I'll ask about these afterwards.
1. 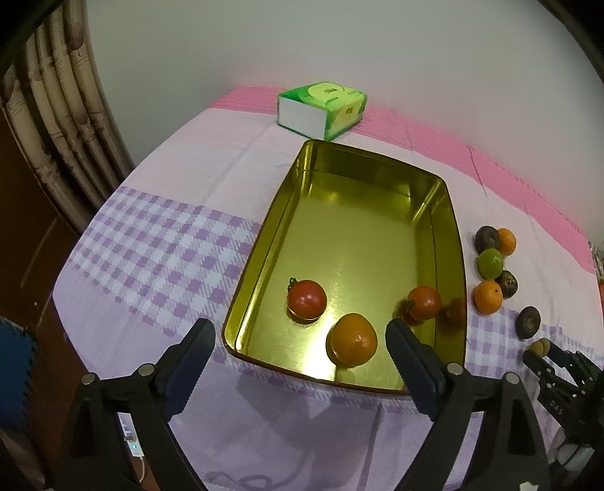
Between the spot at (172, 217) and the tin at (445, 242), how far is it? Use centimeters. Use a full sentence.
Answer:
The actual distance between the tin at (445, 242) and the spot at (172, 217) is close to 30.3 cm.
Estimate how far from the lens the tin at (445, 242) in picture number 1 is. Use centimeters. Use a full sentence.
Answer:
The distance from the camera to the tin at (445, 242) in picture number 1 is 20.9 cm.
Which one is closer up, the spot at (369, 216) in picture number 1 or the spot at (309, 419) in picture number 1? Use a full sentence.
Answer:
From the camera's viewpoint, the closer of the spot at (369, 216) in picture number 1 and the spot at (309, 419) in picture number 1 is the spot at (309, 419) in picture number 1.
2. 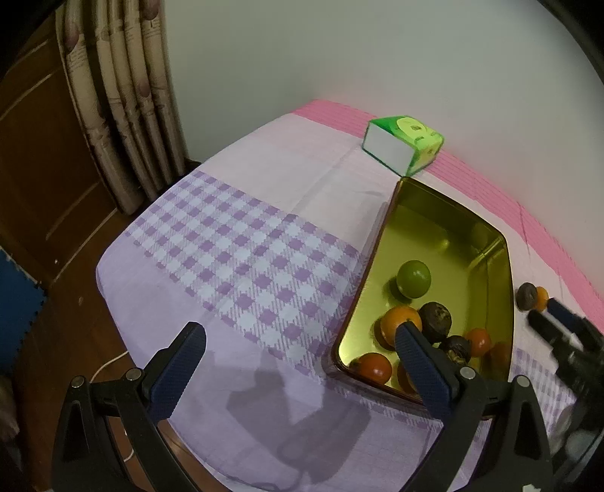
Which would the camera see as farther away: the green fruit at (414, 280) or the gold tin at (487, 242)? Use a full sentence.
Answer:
Measured from the camera, the farther of the green fruit at (414, 280) and the gold tin at (487, 242) is the gold tin.
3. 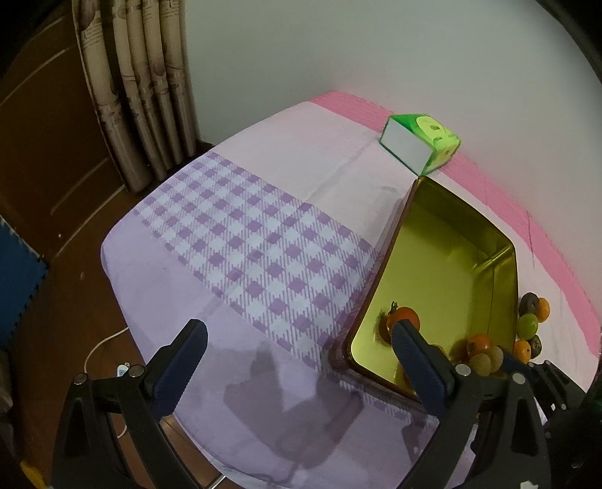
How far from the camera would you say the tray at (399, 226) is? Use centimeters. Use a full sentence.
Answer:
The distance between the lens and the tray at (399, 226) is 19.7 cm.
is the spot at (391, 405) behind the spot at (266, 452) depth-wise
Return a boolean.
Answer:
True
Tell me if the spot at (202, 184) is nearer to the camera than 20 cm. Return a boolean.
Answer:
False
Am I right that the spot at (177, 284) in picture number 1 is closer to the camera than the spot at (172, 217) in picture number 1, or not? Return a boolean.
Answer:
True
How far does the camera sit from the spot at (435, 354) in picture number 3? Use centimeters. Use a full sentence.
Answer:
From where the picture was taken, the spot at (435, 354) in picture number 3 is about 7.4 cm away.
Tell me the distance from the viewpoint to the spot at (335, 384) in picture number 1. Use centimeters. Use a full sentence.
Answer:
The camera sees the spot at (335, 384) in picture number 1 at a depth of 12.3 cm.
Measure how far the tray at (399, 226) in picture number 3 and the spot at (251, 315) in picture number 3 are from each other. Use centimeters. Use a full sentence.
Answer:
Between the tray at (399, 226) in picture number 3 and the spot at (251, 315) in picture number 3, the distance is 15.4 cm.
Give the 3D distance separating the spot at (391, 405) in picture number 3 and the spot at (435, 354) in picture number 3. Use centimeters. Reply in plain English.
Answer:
Straight-line distance, the spot at (391, 405) in picture number 3 to the spot at (435, 354) in picture number 3: 13.3 cm.
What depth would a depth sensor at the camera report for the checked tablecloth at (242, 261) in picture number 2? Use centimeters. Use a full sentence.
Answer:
The checked tablecloth at (242, 261) in picture number 2 sits 22.7 cm from the camera.
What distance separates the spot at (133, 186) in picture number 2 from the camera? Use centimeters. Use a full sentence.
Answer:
Seen from the camera, the spot at (133, 186) in picture number 2 lies at a depth of 80.4 cm.
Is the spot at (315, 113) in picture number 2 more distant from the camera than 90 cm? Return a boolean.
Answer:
False
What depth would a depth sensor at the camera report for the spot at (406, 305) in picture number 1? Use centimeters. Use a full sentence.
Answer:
Along the camera's viewing axis, the spot at (406, 305) in picture number 1 is 20.1 cm out.
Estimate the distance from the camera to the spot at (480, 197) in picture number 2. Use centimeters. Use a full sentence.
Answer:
The distance between the lens and the spot at (480, 197) in picture number 2 is 34.7 cm.
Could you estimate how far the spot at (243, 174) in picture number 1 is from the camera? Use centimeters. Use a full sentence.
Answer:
The distance between the lens and the spot at (243, 174) in picture number 1 is 27.5 cm.
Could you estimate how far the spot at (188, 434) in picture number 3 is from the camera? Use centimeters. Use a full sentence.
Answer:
In camera coordinates, the spot at (188, 434) in picture number 3 has a depth of 13.5 cm.
